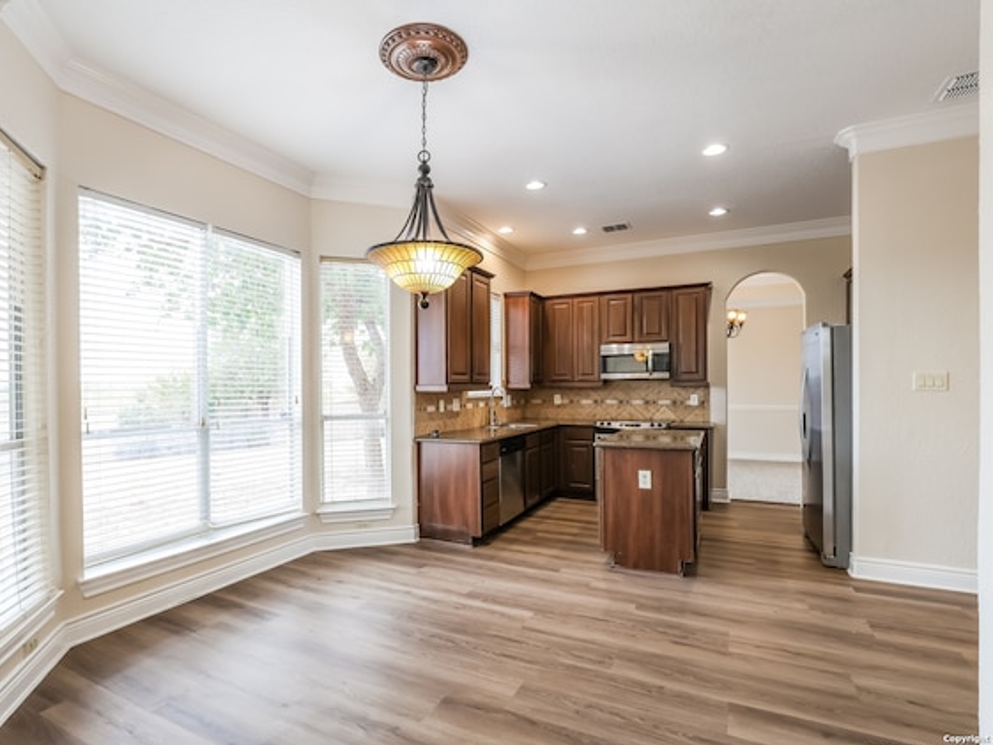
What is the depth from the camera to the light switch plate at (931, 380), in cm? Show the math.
Edges: (912, 381), (949, 381)
Physical size parallel to the image plane ≈ 24.9 cm
Size in the image = 949 - 912 = 37 px
Focal length ≈ 510 px
Distance = focal length × physical size / size in the image = 510 × 24.9 / 37 = 343.2 cm
